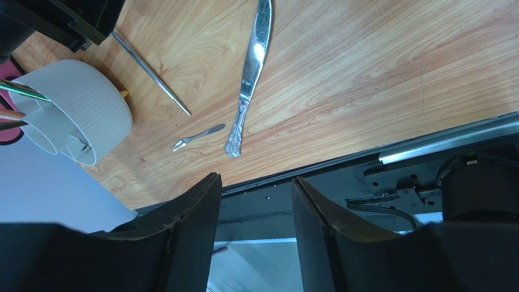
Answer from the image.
Question: Would the hand remain short of the long silver knife located at [262, 28] following a 0.26 m forward move along its axis? True or false?
Answer: False.

Question: What distance is the round white holder located at [91, 114] from the robot's fingertips in m?
Answer: Approximately 0.308 m.

